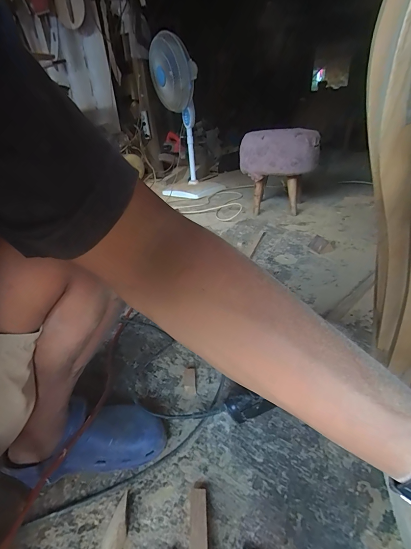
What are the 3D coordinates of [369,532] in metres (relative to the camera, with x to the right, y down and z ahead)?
(0.218, 0.341, 0.392)

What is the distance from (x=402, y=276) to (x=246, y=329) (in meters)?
0.276

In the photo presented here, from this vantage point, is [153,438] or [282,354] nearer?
[282,354]

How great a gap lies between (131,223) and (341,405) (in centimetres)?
15.8

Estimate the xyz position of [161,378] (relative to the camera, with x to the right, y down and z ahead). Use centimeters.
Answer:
(-9.8, 23.2, 65.9)

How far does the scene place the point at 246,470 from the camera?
473 millimetres

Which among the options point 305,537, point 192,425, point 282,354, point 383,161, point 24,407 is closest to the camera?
point 282,354

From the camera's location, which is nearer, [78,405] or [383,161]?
[383,161]

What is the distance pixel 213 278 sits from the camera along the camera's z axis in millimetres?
185

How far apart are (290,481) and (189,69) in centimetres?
191.1

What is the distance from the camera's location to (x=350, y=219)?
4.714 feet

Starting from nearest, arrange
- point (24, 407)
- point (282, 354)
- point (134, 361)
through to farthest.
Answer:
1. point (282, 354)
2. point (24, 407)
3. point (134, 361)

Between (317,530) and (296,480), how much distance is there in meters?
0.063

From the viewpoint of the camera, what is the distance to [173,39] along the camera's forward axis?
161.5 cm

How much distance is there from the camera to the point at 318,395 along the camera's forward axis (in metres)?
0.157

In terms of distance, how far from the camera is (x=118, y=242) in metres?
0.189

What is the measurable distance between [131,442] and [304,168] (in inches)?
55.56

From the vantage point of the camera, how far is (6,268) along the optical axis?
0.867 feet

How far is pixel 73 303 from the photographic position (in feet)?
0.986

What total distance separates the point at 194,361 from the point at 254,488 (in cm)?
29.2

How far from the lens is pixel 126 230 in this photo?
0.618 feet

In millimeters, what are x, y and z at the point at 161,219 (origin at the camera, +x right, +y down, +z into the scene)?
(-30, -37, 200)

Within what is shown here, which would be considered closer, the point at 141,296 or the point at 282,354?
the point at 282,354
